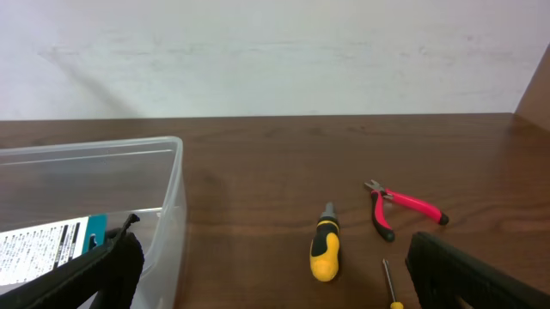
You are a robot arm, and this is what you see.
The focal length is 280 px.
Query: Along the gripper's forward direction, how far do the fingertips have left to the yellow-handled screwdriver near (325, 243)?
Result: Roughly 14 centimeters ahead of the tips.
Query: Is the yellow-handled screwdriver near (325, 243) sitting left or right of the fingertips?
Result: Right, I think.
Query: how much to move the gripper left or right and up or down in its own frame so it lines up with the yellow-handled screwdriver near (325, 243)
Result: Move the gripper 5 centimeters to the right and 12 centimeters down.
